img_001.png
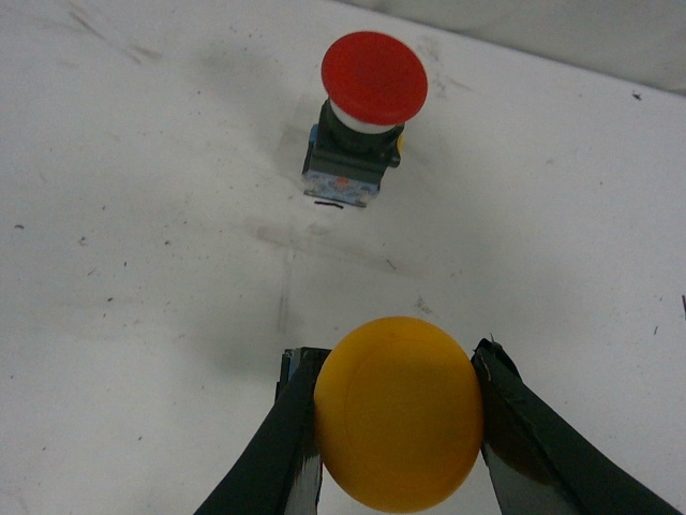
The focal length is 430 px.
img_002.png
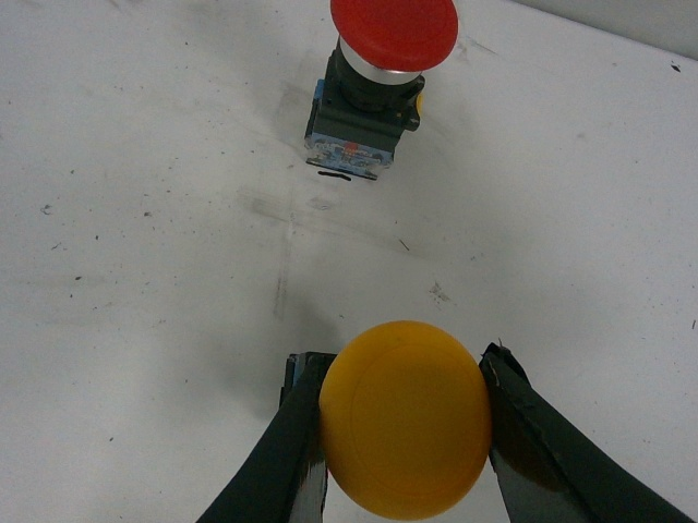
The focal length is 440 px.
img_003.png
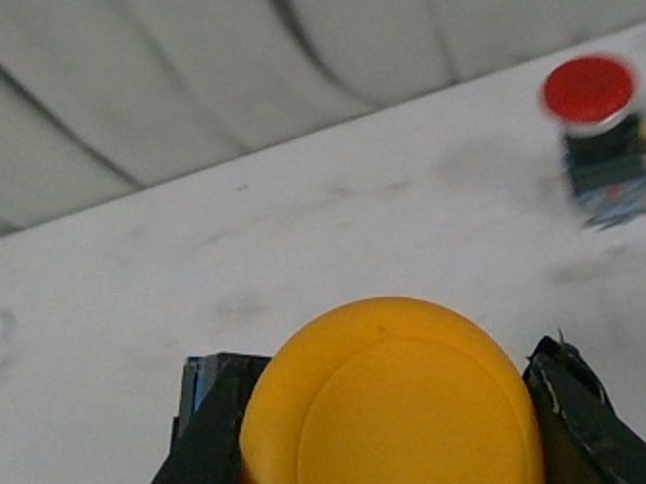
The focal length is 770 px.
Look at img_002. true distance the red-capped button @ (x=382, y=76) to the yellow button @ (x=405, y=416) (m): 0.101
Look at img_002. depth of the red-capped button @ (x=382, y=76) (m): 0.134
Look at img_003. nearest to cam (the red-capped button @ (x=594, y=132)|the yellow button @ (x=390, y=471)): yellow button
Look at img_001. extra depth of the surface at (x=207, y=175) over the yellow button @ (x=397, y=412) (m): 0.121
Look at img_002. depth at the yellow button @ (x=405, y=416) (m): 0.085
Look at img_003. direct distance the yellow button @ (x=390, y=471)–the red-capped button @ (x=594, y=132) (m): 0.269
